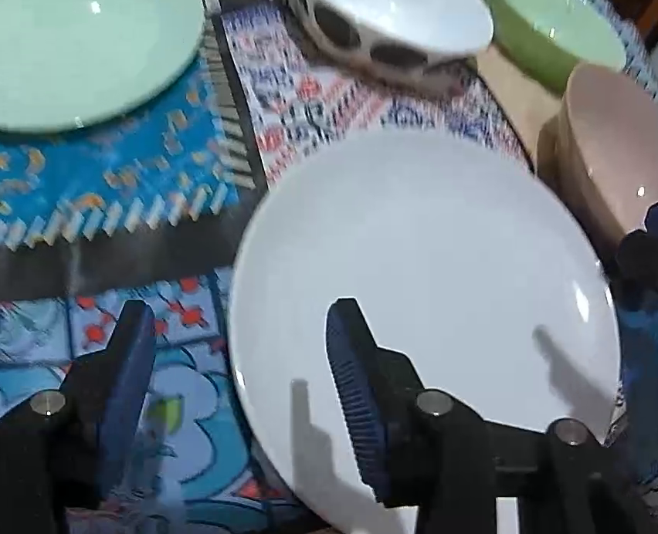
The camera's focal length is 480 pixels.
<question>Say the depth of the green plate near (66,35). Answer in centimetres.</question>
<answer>The depth is 23.5 centimetres.</answer>
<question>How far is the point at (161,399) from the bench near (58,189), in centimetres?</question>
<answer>About 11.3 centimetres, straight-line.</answer>
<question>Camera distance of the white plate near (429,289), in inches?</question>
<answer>8.5 inches or so.</answer>
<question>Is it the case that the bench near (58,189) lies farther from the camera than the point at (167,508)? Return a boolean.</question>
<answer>True</answer>
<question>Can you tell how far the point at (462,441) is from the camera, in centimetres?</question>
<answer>I'd say 7.4 centimetres.</answer>
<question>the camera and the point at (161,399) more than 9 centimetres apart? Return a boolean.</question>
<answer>True</answer>
